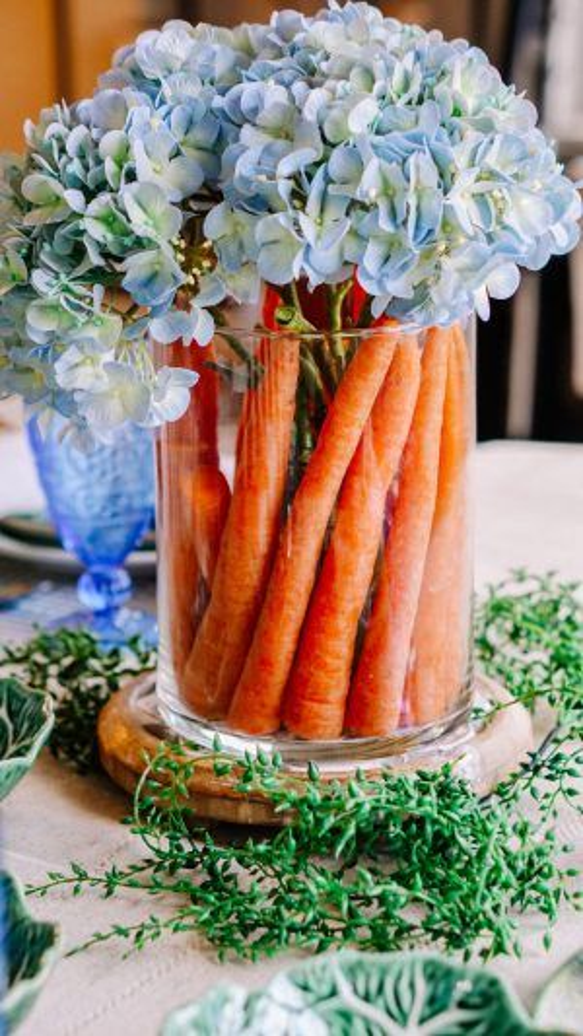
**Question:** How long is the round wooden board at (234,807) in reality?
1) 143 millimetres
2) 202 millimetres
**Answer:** 2

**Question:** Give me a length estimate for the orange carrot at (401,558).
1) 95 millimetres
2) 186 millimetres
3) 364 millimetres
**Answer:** 2

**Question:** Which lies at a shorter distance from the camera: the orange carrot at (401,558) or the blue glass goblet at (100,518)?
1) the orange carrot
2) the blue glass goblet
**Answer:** 1

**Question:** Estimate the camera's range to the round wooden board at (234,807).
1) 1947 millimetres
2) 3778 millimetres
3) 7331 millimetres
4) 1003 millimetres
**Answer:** 4

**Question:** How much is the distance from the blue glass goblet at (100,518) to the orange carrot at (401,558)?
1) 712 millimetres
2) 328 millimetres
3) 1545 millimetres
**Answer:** 2

